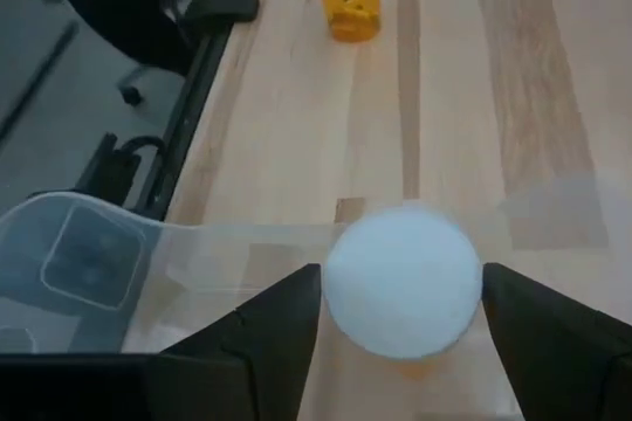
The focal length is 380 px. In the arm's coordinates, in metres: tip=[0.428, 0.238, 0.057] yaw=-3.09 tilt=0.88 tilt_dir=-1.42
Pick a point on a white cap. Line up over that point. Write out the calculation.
White cap: pixel (403, 268)
Where the gripper would land: (403, 278)
Offset right in the picture ~ 0.000 m
Offset up in the picture ~ 0.002 m
Picture right, in the arm's axes = (cos(yaw), sin(yaw)) = (cos(-3.09), sin(-3.09)) = (-0.999, -0.052)
Picture up, in the arm's axes = (-sin(yaw), cos(yaw)) = (0.052, -0.999)
Move = offset right * picture right + offset up * picture up = 0.000 * (-0.999, -0.052) + 0.002 * (0.052, -0.999) = (0.000, -0.002) m
New position = tip + move = (0.428, 0.238) + (0.000, -0.002) = (0.428, 0.236) m
Distance to move = sqrt(0.000**2 + (-0.002)**2) = 0.002 m
Lined up before the move (within 0.02 m)? 0.002 < 0.02, so yes
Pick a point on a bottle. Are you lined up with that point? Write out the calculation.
Bottle: pixel (348, 25)
Where the gripper would land: (403, 278)
Offset right in the picture ~ -0.032 m
Offset up in the picture ~ 0.203 m
Picture right, in the arm's axes = (cos(yaw), sin(yaw)) = (cos(-3.09), sin(-3.09)) = (-0.999, -0.052)
Picture up, in the arm's axes = (-sin(yaw), cos(yaw)) = (0.052, -0.999)
Move = offset right * picture right + offset up * picture up = -0.032 * (-0.999, -0.052) + 0.203 * (0.052, -0.999) = (0.043, -0.201) m
New position = tip + move = (0.428, 0.238) + (0.043, -0.201) = (0.471, 0.037) m
Distance to move = sqrt(0.043**2 + (-0.201)**2) = 0.206 m
Lined up (within 0.02 m)? 0.206 >= 0.02, so no
